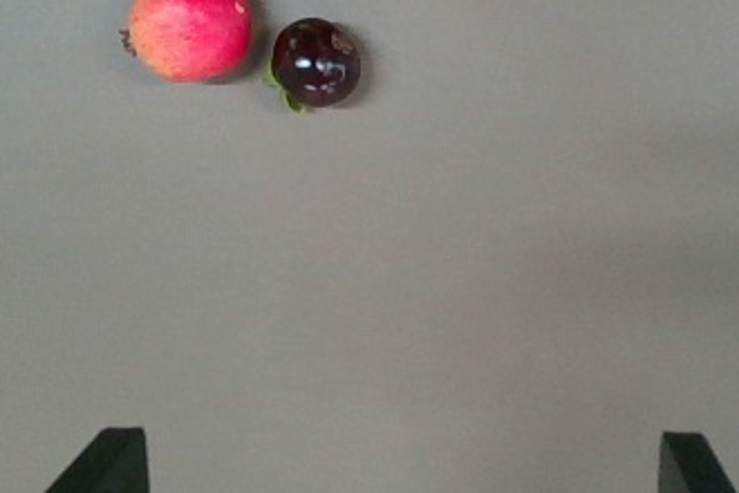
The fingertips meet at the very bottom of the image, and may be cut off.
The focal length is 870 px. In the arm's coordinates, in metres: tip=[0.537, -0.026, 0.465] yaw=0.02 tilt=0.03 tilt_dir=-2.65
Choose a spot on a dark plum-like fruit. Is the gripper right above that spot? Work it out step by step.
Dark plum-like fruit: at (312, 54)
Spot straight below the gripper: (462, 167)
Error right in the image ≈ -0.096 m
Error up in the image ≈ 0.083 m
Image right, in the arm's axes = (cos(yaw), sin(yaw)) = (cos(0.02), sin(0.02)) = (1.000, 0.020)
Image up, in the arm's axes = (-sin(yaw), cos(yaw)) = (-0.020, 1.000)
Move = error right × image right + error up × image up = -0.096 × (1.000, 0.020) + 0.083 × (-0.020, 1.000) = (-0.098, 0.081) m
Target = tip + move = (0.537, -0.026) + (-0.098, 0.081) = (0.439, 0.055) m
Length of the move = √((-0.098)² + 0.081²) = 0.127 m
Lined up (within 0.02 m)? 0.127 ≥ 0.02, so no
